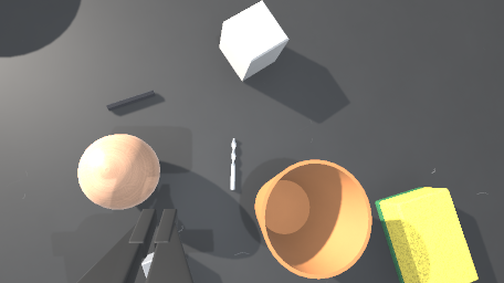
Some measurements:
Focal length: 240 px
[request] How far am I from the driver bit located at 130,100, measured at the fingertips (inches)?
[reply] ~6.7 inches
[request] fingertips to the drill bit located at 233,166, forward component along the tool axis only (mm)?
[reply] ~129 millimeters
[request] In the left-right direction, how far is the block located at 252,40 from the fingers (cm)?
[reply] 6.5 centimeters to the right
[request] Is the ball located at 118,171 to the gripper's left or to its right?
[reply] left
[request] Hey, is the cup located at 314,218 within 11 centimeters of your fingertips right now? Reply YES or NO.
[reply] NO
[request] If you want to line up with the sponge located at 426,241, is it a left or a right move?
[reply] right
